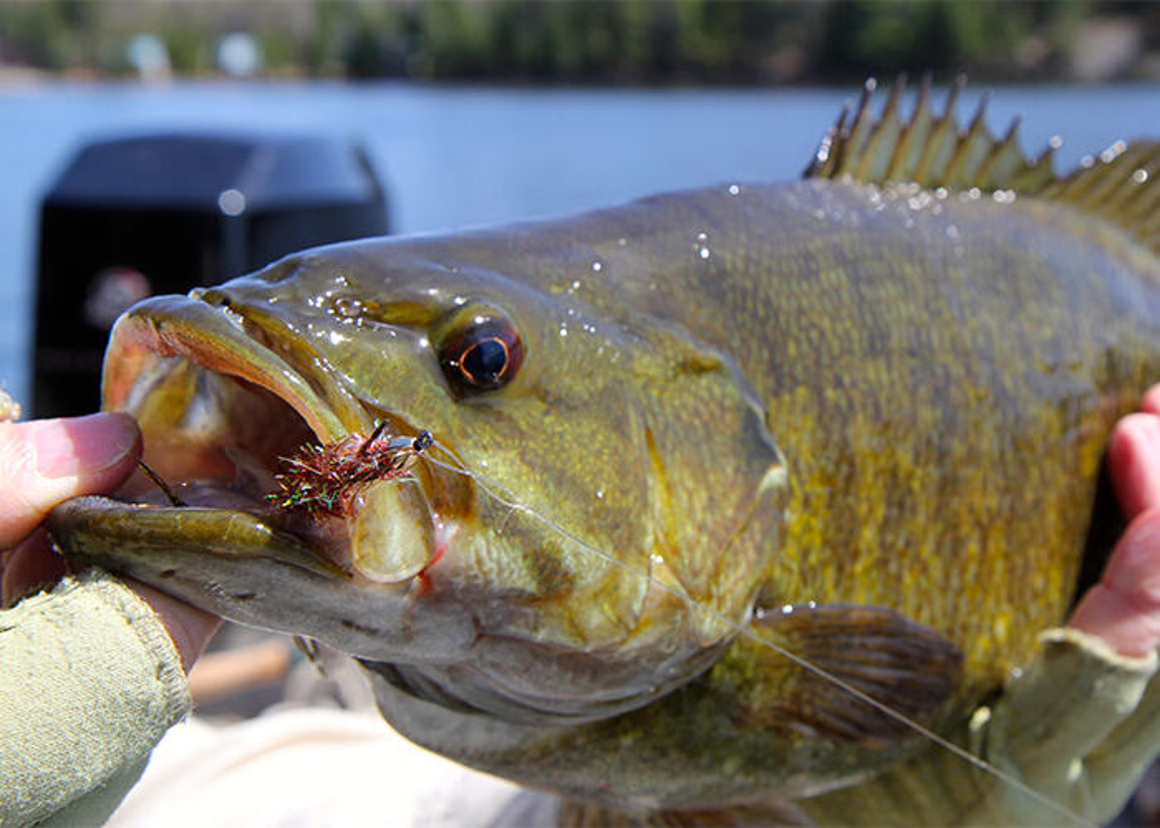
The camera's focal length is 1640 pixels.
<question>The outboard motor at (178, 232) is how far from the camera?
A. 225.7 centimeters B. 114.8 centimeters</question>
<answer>A</answer>
